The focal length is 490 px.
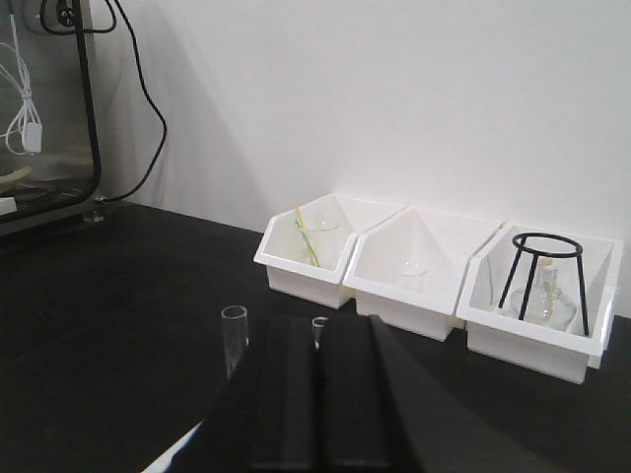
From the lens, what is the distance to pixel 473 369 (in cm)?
59.3

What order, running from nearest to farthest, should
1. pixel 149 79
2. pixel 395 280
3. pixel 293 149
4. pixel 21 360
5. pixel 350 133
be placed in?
pixel 21 360, pixel 395 280, pixel 350 133, pixel 293 149, pixel 149 79

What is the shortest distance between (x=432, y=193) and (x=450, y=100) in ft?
0.511

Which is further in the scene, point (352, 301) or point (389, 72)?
point (389, 72)

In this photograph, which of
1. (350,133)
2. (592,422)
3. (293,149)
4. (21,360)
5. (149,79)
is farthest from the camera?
(149,79)

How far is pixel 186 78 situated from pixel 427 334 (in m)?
0.744

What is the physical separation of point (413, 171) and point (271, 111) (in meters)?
0.313

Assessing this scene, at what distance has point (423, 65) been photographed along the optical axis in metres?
0.784

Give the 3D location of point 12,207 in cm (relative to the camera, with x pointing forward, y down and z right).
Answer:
(98.7, -2.7, -60.8)

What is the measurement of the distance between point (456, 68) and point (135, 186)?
833 millimetres

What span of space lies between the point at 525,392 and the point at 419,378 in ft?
1.760

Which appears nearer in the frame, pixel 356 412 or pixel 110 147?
pixel 356 412

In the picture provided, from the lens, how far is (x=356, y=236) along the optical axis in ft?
2.316

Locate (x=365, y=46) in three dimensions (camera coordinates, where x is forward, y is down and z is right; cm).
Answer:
(82.7, -29.4, 8.3)

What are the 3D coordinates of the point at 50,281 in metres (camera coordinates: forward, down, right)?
(0.819, 0.101, -0.441)

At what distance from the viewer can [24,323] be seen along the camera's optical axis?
684mm

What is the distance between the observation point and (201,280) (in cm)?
82.6

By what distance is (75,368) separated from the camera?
0.587m

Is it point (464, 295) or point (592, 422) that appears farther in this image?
point (464, 295)

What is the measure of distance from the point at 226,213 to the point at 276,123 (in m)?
0.256

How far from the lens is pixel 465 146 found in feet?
2.558

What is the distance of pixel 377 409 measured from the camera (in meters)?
0.083

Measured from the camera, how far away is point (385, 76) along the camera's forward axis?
0.821 metres
